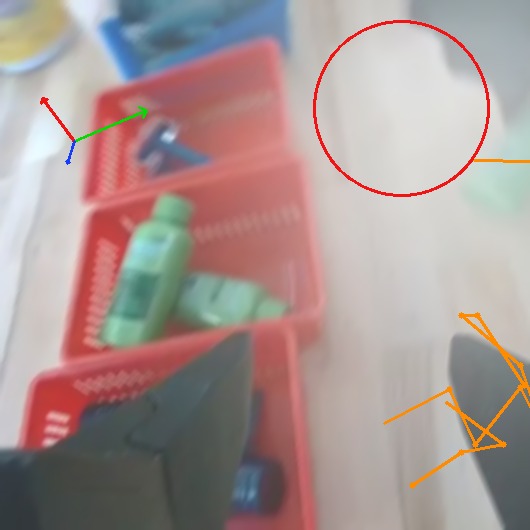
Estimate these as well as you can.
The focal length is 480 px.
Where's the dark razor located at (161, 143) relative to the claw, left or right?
left
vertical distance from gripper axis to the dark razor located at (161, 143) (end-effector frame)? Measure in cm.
2.0 centimetres up
